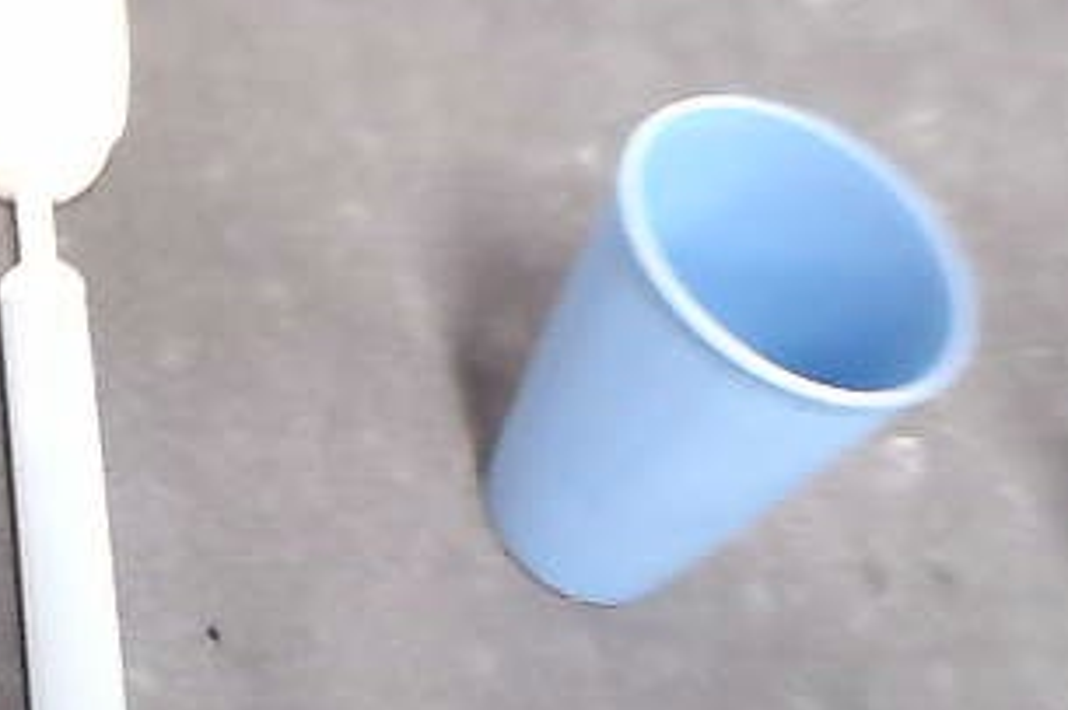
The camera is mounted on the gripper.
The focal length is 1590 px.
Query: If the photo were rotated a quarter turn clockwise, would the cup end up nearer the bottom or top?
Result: Bottom.
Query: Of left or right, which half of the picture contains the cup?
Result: Right.
